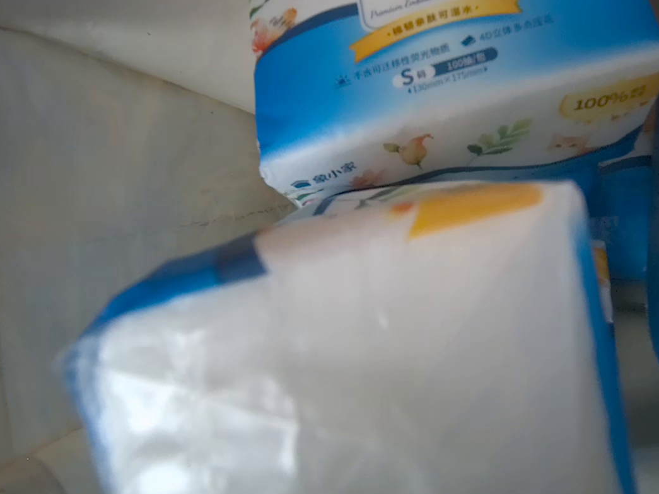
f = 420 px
How far does the surface at (44, 209) lie from the point of view of this shot? I need it in centimetres. Roughly is fine.
=> 18 cm
The surface at (528, 70): less than 4 cm from camera? Reply YES or NO.
=> NO
What's the straight distance from the surface at (422, 2) over to the surface at (289, 16)? I need it in centimetres. Roughly is fine.
=> 4 cm
